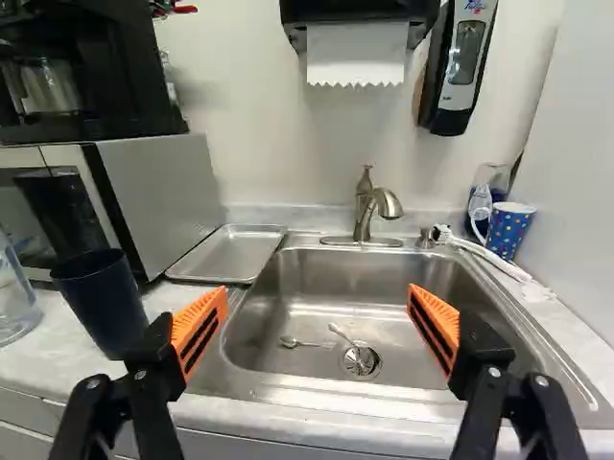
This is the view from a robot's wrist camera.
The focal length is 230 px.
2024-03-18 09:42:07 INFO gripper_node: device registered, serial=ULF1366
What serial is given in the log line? The serial in the log line is ULF1366.
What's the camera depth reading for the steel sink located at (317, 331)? Roughly 67.8 cm.
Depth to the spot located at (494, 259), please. Roughly 59.2 cm.
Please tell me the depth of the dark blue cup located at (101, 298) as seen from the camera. Roughly 31.5 cm.
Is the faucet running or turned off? The faucet is turned off, with no water coming out.
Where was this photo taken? It was taken at a kitchen-style counter with a sink.
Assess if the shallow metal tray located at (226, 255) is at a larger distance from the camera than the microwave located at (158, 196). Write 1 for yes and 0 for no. 1
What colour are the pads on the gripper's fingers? Orange with black
